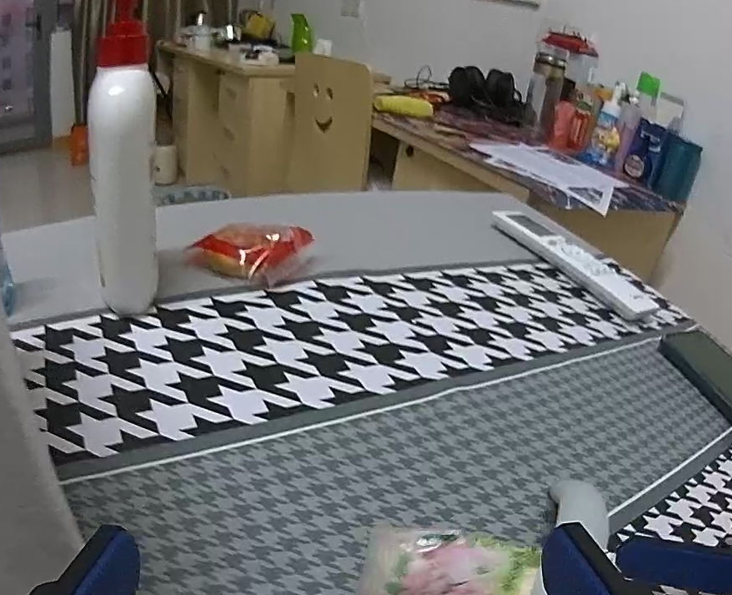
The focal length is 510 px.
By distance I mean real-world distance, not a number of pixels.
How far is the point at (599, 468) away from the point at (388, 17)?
approximately 198.3 centimetres
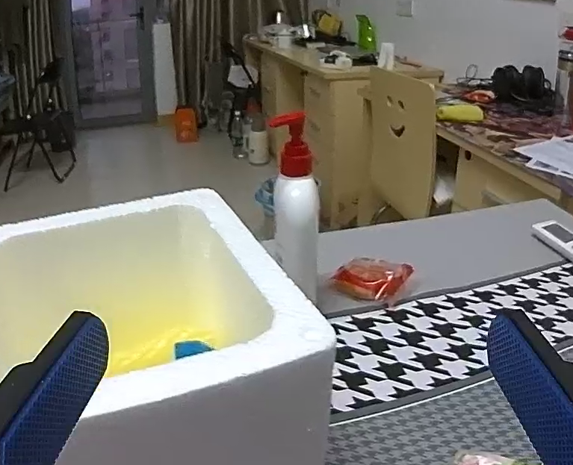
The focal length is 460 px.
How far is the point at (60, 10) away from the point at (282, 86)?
approximately 214.5 centimetres
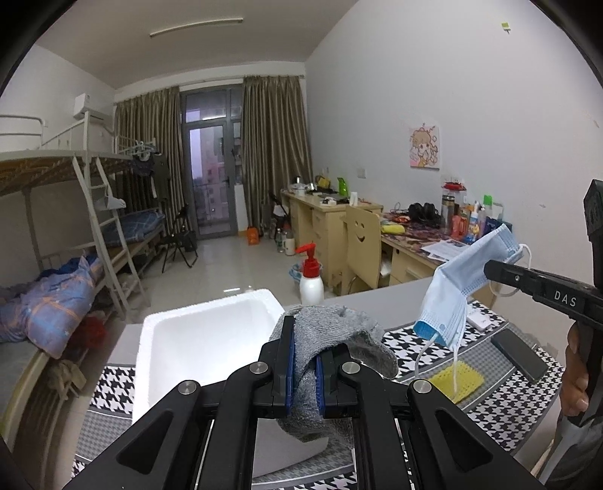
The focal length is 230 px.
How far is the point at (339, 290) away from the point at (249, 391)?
approximately 193.7 centimetres
